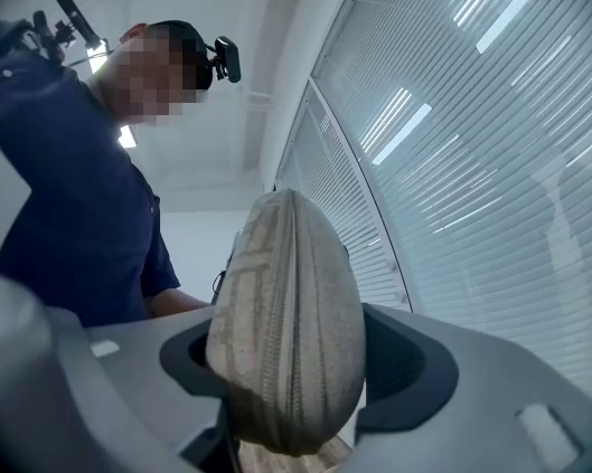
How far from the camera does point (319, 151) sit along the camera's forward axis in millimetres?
892

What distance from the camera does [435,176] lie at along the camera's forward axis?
32.7cm

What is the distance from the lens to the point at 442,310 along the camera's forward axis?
0.334 meters

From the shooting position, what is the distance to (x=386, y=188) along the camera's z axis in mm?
489

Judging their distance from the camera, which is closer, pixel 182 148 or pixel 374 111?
pixel 374 111

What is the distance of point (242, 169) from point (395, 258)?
310.7 cm

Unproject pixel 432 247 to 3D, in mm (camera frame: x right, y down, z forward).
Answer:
(351, 35, 362)

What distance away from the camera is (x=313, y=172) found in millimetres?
988

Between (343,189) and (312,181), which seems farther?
(312,181)

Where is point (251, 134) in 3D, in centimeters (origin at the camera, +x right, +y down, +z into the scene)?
(-71.0, -155.9, 230.5)

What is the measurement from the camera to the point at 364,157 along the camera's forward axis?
0.562m

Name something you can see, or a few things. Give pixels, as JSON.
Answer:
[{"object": "zipper", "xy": [274, 386]}]

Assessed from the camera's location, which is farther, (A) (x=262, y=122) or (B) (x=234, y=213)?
(B) (x=234, y=213)

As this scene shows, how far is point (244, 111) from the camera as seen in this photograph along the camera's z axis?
190.1cm

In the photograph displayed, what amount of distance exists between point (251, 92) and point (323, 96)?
119.8 centimetres

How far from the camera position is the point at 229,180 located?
282.0cm

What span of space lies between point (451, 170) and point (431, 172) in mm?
55

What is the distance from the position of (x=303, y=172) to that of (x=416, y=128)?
0.856 metres
